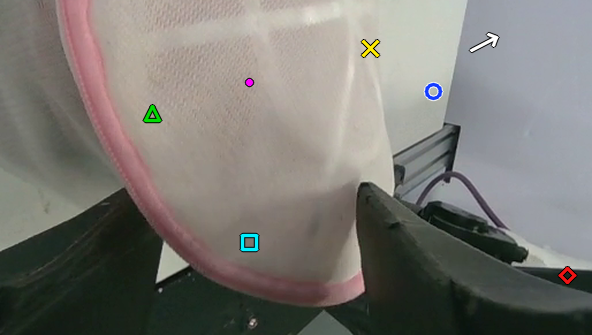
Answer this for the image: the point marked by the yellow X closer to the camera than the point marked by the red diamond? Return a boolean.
True
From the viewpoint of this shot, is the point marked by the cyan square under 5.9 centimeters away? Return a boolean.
False
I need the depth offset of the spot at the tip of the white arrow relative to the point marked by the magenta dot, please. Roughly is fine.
57 centimeters
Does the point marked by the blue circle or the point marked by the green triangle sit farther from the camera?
The point marked by the blue circle
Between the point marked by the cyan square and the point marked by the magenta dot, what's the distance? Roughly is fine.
4 centimeters
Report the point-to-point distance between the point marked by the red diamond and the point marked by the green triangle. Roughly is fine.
16 centimeters
